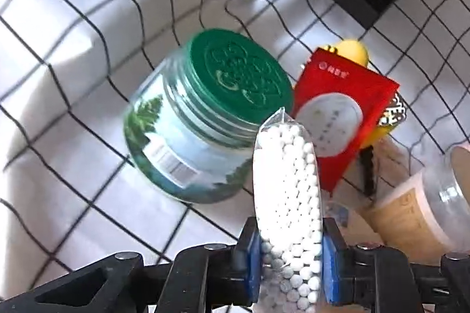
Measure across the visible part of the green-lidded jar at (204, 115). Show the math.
Physical span: about 9.4 cm
Opposite edges: (161, 189), (250, 39)
Span in the image = sqrt((250 - 161)^2 + (189 - 39)^2) = 174 px
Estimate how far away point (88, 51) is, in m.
0.213
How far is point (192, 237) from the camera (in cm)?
22.3
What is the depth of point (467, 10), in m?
0.423
